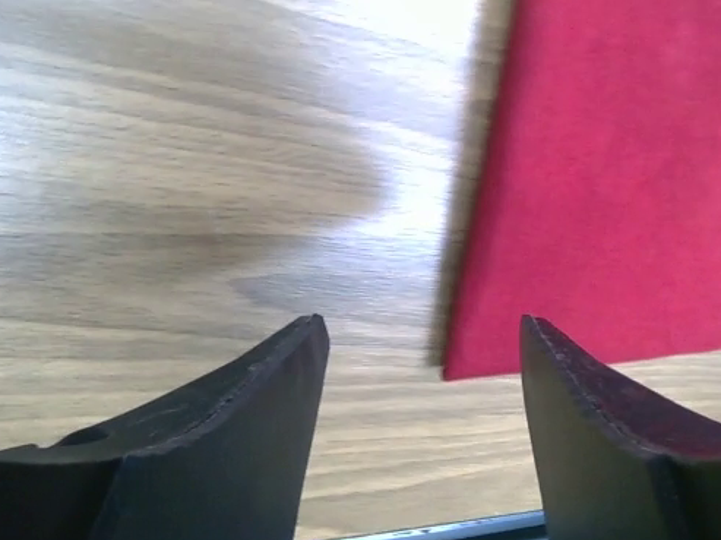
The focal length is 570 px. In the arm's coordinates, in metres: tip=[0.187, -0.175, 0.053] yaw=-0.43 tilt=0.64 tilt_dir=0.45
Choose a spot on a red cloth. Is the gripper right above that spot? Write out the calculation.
Red cloth: at (695, 188)
Going straight down, the gripper lands at: (366, 265)
Gap right in the image ≈ 0.137 m
Gap up in the image ≈ 0.010 m
Image right, in the arm's axes = (cos(yaw), sin(yaw)) = (cos(-0.43), sin(-0.43)) = (0.909, -0.417)
Image up, in the arm's axes = (-sin(yaw), cos(yaw)) = (0.417, 0.909)
Move = gap right * image right + gap up * image up = 0.137 * (0.909, -0.417) + 0.010 * (0.417, 0.909) = (0.129, -0.048) m
New position = tip + move = (0.187, -0.175) + (0.129, -0.048) = (0.316, -0.223) m
Length of the move = sqrt(0.129^2 + (-0.048)^2) = 0.138 m
Lined up (within 0.02 m)? 0.138 >= 0.02, so no
